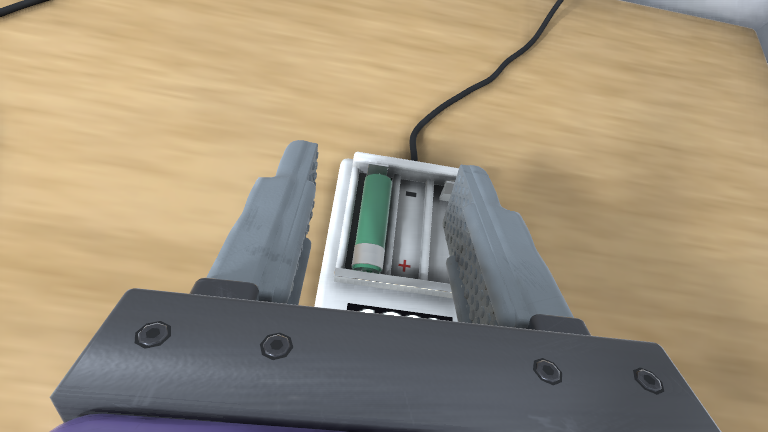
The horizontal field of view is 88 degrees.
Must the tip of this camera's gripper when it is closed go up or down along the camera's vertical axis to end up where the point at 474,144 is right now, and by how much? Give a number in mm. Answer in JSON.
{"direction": "up", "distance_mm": 34}

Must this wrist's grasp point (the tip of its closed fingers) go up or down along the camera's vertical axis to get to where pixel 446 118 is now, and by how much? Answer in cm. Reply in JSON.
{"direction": "up", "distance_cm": 5.1}

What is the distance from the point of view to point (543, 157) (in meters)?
0.254

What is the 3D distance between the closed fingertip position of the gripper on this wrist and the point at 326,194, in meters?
0.078

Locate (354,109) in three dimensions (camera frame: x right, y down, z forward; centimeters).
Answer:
(-1.9, -6.7, 25.0)

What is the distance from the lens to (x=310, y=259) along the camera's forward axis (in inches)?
8.20

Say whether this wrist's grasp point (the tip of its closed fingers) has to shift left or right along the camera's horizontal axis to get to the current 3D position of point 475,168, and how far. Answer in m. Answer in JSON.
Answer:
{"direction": "right", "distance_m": 0.033}

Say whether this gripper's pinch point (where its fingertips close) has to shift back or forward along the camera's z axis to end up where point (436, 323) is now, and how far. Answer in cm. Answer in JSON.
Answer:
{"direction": "back", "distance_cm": 8.5}

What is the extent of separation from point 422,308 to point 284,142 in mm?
126

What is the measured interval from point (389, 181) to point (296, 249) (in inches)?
4.31

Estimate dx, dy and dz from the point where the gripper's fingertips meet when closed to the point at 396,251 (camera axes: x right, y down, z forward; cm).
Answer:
(0.6, 2.9, 4.4)

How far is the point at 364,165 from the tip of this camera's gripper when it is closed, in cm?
5.3

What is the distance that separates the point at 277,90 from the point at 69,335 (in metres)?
0.168

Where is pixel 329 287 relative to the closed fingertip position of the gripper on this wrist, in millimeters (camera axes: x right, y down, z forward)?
(-26, 45, 33)

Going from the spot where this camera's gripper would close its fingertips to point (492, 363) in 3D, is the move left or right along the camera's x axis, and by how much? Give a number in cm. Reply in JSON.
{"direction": "right", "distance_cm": 1.7}

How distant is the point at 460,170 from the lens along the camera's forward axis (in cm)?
14.6

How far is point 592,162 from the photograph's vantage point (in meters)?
0.258

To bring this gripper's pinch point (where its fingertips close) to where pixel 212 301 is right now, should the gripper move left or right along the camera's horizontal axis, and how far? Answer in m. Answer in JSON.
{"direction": "left", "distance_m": 0.028}

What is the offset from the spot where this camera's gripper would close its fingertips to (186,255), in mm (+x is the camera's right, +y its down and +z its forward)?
(-100, 32, 48)

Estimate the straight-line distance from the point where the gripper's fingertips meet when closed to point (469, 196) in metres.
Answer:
0.036
